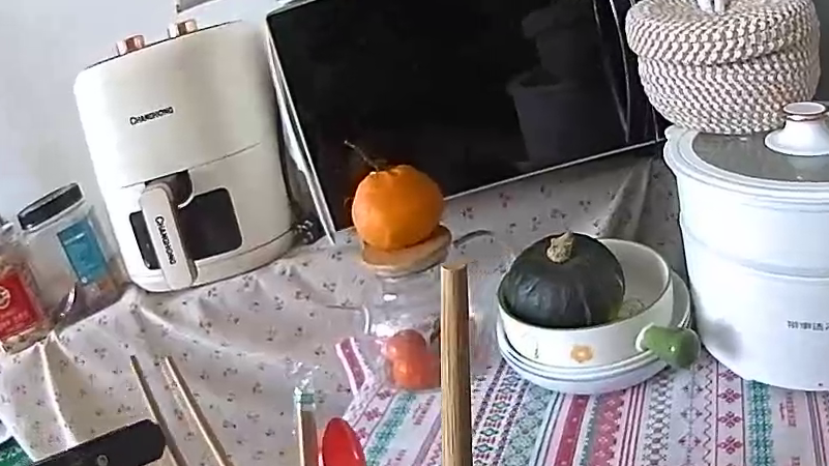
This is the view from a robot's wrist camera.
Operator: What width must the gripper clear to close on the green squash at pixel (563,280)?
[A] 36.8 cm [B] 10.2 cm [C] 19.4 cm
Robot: [B] 10.2 cm
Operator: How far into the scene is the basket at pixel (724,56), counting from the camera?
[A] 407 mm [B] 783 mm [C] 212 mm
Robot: [A] 407 mm
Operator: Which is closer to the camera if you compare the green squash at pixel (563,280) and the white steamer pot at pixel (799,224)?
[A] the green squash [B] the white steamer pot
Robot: [B] the white steamer pot
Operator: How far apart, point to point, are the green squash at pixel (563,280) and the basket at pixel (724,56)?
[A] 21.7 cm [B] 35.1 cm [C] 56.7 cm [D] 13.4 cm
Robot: [A] 21.7 cm
